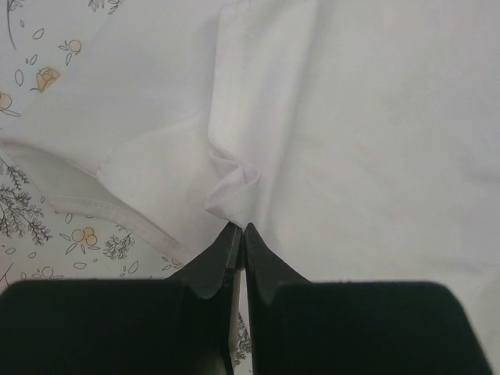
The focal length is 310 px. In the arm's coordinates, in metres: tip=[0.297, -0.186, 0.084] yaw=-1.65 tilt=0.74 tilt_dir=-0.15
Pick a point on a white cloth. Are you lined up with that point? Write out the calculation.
White cloth: pixel (358, 107)
Spot straight below the gripper: (236, 202)
Offset right in the image ~ 0.084 m
Offset up in the image ~ 0.066 m
Image right, in the arm's axes = (cos(yaw), sin(yaw)) = (cos(-1.65), sin(-1.65)) = (-0.079, -0.997)
Image up, in the arm's axes = (-sin(yaw), cos(yaw)) = (0.997, -0.079)
Move = offset right * image right + offset up * image up = 0.084 * (-0.079, -0.997) + 0.066 * (0.997, -0.079) = (0.059, -0.089) m
Goal = tip + move = (0.297, -0.186) + (0.059, -0.089) = (0.356, -0.275) m
Length of the move = sqrt(0.059**2 + (-0.089)**2) = 0.107 m
Lined up (within 0.02 m)? 0.107 >= 0.02, so no
